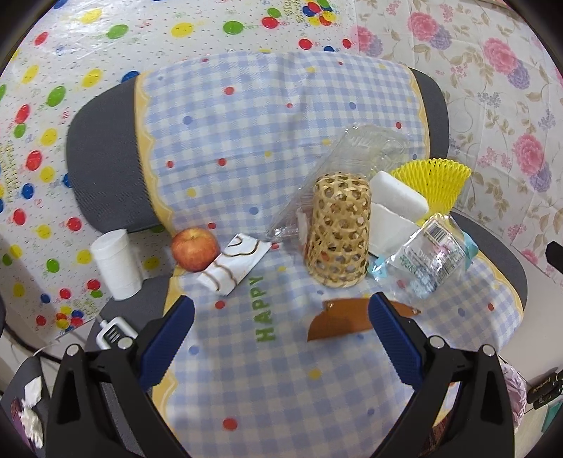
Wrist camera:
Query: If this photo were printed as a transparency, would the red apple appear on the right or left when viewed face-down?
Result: Right.
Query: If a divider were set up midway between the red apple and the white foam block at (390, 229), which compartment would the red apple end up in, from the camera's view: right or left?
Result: Left.
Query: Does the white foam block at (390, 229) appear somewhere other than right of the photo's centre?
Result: No.
